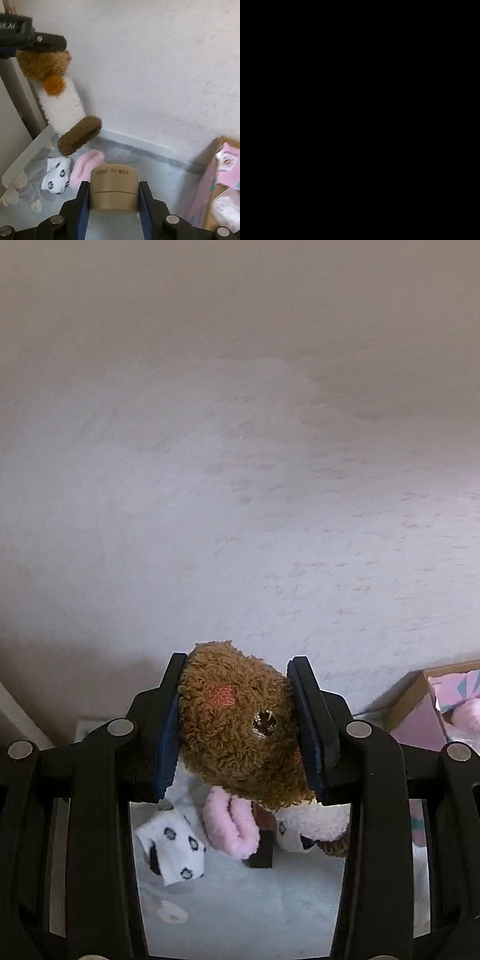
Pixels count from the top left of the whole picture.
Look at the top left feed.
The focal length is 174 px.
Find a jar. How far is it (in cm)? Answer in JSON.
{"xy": [114, 188], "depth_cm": 10.1}
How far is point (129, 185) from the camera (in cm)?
10.4
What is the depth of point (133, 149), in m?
0.347
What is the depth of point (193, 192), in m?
0.279
